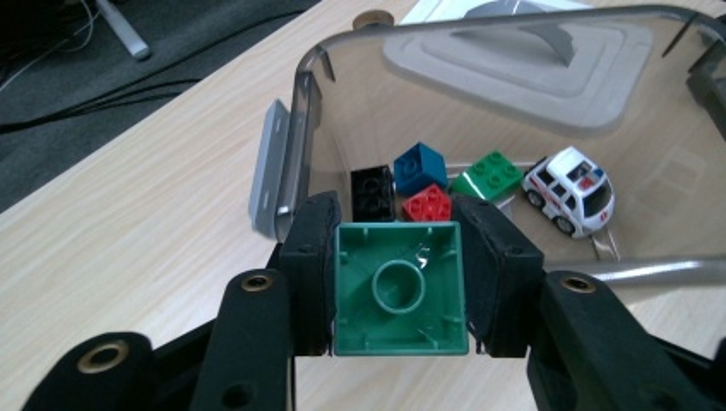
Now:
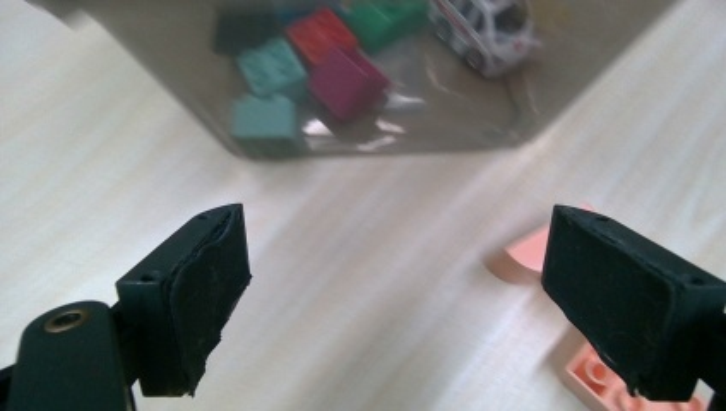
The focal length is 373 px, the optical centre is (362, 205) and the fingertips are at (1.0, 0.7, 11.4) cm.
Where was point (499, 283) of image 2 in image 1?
out of view
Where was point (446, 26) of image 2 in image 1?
[538, 197]
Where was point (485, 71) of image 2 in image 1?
[574, 234]
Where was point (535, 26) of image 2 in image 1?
[616, 198]
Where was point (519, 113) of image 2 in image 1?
[602, 260]
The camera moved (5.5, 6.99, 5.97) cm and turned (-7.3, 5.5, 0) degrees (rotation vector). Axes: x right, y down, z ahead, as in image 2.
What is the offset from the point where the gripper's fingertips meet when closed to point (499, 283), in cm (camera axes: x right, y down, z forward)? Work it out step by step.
Match in image 1: out of view, so can't triangulate
Estimated depth ≈ 19.2 cm
Right of the camera = (x - centre x) × depth / focal length = (499 - 362) × 19.2 / 373 = 7.1 cm
Down from the camera = (y - centre y) × depth / focal length = (283 - 205) × 19.2 / 373 = 4.0 cm
From the fingertips = (right, down, depth) - fingertips = (7.1, 4.0, 19.2) - (1.0, 0.7, 11.4) = (6.1, 3.3, 7.8) cm
Between the fingers? no
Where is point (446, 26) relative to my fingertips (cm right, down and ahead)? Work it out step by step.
Match in image 1: (538, 197)
Lens distortion: small
With the camera's turn undone = (538, 197) rotated by (7.3, -5.5, 0) degrees = (498, 150)
Shift in y = 150 - 26 = 124 px
Pixels from centre = 150 - 205 = -55 px
Depth = (focal length × move down - pixels from centre × move ahead) / shift = (373 × 6.99 - (-55) × 5.97) / 124 = (2607.27 - (-328.35)) / 124 = 2935.62 / 124 = 23.7 cm
Right of the camera = (x - centre x) × depth / focal length = (446 - 362) × 23.7 / 373 = 5.3 cm
Down from the camera = (y - centre y) × depth / focal length = (26 - 205) × 23.7 / 373 = -11.4 cm
From the fingertips = (right, down, depth) - fingertips = (5.3, -11.4, 23.7) - (1.0, 0.7, 11.4) = (4.3, -12.1, 12.3) cm
Between the fingers? no
